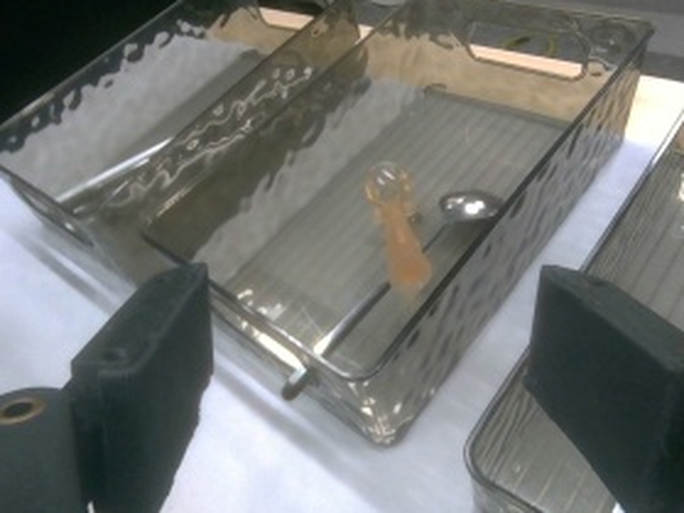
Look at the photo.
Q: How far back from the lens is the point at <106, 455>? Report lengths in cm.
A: 6.5
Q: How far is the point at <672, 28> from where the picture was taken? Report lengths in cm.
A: 144.8
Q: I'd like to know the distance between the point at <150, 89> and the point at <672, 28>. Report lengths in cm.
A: 151.4
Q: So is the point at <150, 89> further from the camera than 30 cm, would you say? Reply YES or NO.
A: YES
